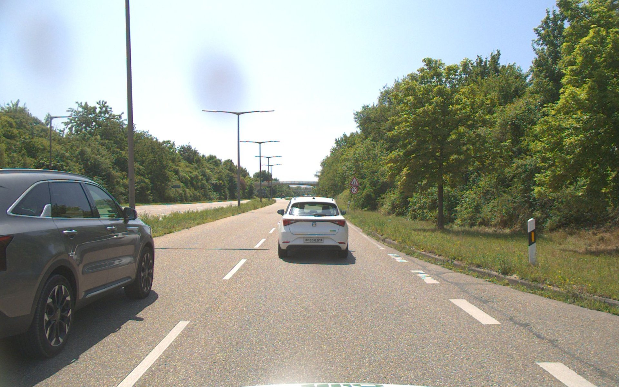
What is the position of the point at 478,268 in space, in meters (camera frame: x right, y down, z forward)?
(3.31, 1.49, 10.47)

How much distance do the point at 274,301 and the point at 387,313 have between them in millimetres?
1691

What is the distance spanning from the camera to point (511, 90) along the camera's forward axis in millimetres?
40216

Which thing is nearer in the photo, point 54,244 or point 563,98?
point 54,244

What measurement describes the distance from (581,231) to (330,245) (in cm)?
1134

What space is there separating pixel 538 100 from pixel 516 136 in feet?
8.25

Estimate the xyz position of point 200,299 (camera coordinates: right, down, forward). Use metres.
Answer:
(-1.69, 1.55, 7.72)

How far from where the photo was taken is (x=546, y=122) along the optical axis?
1428cm

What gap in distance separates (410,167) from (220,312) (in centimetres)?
1558

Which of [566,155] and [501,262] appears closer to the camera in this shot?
[501,262]

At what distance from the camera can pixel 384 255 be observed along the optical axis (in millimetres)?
13577

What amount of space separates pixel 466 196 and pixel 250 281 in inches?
801

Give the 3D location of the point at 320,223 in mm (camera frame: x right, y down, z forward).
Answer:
(132, 704, 11594)

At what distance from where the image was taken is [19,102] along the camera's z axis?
202 ft

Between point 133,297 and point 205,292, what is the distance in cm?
128

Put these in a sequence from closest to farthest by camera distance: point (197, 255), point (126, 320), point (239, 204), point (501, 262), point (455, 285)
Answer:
point (126, 320) → point (455, 285) → point (501, 262) → point (197, 255) → point (239, 204)

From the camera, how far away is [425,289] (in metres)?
8.68

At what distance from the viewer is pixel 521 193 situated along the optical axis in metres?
23.0

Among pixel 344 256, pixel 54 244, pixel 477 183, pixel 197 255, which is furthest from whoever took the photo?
pixel 477 183

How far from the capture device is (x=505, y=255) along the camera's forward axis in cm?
1151

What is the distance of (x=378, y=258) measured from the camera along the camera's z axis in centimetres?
1272

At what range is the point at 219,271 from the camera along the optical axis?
10.6 metres

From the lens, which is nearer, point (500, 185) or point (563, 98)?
point (563, 98)
